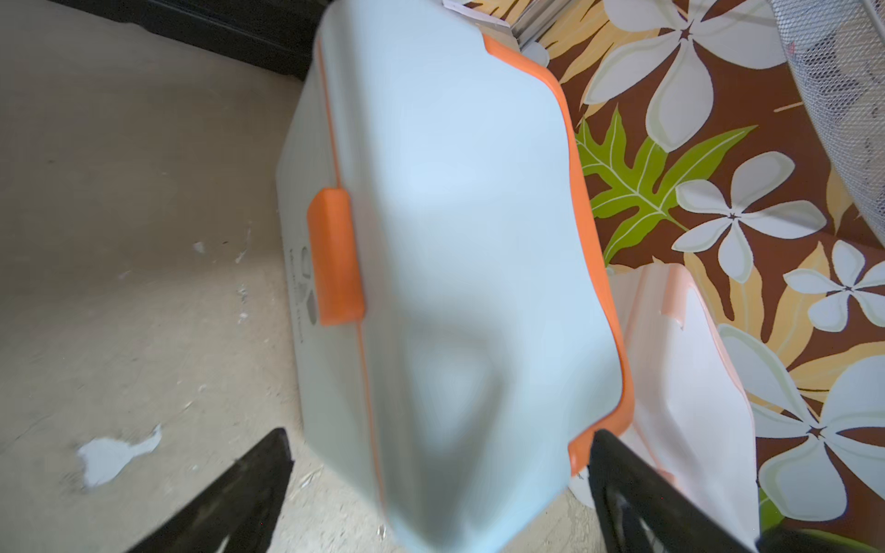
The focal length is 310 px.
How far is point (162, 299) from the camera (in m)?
0.18
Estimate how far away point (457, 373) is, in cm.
10.8
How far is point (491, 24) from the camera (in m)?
0.49
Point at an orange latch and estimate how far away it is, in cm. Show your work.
Location: (330, 221)
Edges: (327, 188), (343, 323)
Size in pixels = √((343 - 327)² + (323 - 188)²) = 136 px
Physical size ≈ 4.5 cm
Distance = focal length · physical size / size in pixels = 310 · 4.5 / 136 = 10.3 cm
